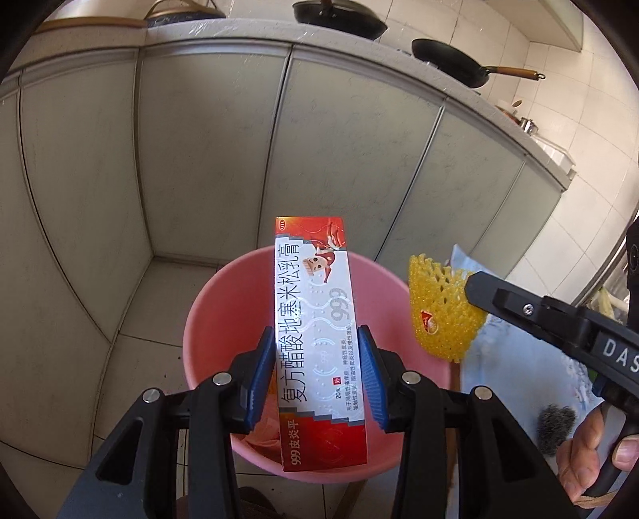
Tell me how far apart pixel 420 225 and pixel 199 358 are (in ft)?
2.453

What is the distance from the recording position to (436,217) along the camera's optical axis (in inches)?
28.30

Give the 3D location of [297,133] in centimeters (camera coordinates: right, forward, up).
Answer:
(-4.8, 51.8, 32.8)

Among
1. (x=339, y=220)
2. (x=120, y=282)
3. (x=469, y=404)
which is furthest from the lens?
(x=120, y=282)

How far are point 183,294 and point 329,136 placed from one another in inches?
24.84

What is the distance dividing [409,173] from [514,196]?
0.467 meters

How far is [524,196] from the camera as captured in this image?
2.140 ft

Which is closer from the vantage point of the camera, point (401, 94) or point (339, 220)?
point (339, 220)

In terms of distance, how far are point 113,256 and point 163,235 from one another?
0.729ft

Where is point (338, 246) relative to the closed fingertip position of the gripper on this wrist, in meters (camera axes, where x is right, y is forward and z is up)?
(0.011, 0.003, 0.048)

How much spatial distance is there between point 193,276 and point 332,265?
767 millimetres

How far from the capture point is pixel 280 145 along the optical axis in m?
0.536

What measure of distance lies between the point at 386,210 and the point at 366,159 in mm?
176

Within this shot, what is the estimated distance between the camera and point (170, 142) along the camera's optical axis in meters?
0.481

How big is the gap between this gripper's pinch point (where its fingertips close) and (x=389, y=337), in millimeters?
159

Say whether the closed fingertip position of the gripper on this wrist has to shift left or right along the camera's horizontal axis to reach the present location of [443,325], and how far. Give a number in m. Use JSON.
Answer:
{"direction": "right", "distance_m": 0.076}

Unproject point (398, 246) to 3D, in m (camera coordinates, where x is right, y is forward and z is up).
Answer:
(0.270, 0.793, 0.085)

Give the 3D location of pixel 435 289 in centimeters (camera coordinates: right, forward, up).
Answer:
(7.0, 13.5, -1.1)

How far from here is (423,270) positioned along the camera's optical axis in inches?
5.56

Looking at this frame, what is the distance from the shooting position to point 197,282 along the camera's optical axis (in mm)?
750

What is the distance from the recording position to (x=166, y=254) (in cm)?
73.6

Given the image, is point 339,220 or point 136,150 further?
point 136,150

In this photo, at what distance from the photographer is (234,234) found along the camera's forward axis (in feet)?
2.328

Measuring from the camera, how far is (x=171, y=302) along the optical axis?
26.43 inches

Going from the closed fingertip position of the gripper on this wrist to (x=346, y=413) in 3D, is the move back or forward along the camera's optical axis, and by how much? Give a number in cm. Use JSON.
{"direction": "back", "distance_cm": 3.4}

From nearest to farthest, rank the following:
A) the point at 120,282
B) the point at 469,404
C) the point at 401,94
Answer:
the point at 469,404, the point at 401,94, the point at 120,282

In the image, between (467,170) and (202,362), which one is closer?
(202,362)
